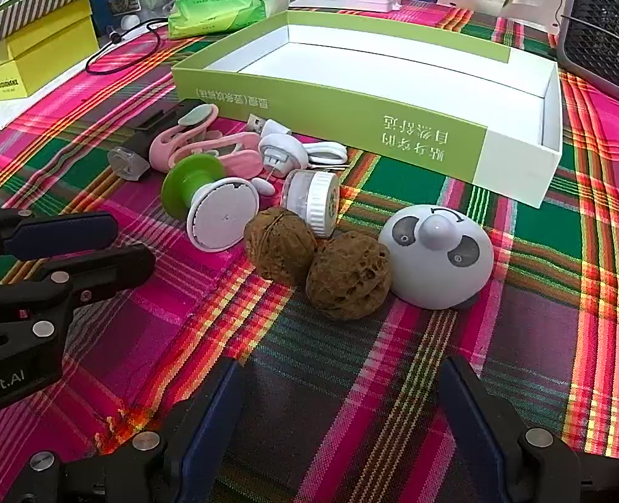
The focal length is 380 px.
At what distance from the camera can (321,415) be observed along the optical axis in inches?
4.47

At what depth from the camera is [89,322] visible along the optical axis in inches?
5.61

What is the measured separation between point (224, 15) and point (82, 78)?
185 millimetres

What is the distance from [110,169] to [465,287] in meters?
0.21

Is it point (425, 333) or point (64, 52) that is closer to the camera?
point (425, 333)

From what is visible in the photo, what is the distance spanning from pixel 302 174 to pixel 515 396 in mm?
116

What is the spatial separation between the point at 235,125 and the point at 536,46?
382mm

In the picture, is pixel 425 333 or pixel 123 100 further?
pixel 123 100

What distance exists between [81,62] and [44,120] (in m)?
0.20

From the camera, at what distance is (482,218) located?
164 millimetres

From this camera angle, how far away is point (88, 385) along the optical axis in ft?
0.41

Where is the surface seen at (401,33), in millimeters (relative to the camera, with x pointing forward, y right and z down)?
(268, 71, -180)

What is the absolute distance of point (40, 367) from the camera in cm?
8.2

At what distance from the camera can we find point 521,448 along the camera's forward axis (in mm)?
64

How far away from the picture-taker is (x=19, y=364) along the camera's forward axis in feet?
0.25

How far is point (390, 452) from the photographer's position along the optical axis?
0.10m

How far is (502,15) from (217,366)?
57.8cm

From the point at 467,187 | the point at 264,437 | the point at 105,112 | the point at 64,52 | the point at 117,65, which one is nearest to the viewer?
the point at 264,437

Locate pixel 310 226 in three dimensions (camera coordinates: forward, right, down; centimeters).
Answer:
(13.4, 0.0, -0.9)

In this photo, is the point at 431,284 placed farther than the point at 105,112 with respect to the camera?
No

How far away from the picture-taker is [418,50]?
0.27 metres

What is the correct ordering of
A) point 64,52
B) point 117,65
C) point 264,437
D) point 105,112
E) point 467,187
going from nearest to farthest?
point 264,437
point 467,187
point 105,112
point 117,65
point 64,52

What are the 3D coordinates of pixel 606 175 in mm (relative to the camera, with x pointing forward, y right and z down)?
(182, 185, -51)
